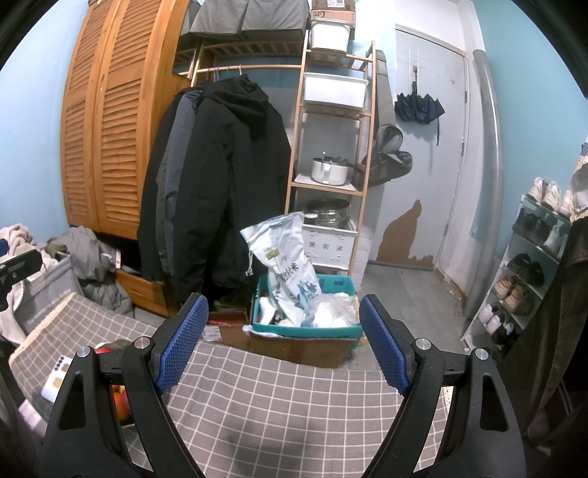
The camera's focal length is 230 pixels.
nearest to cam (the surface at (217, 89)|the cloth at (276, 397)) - The cloth at (276, 397)
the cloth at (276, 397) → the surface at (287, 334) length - 24.1 cm
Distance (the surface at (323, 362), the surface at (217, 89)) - 99.6 cm
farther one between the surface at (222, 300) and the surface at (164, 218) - The surface at (222, 300)
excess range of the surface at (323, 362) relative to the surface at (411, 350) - 63.5 cm
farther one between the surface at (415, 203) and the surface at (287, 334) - The surface at (415, 203)
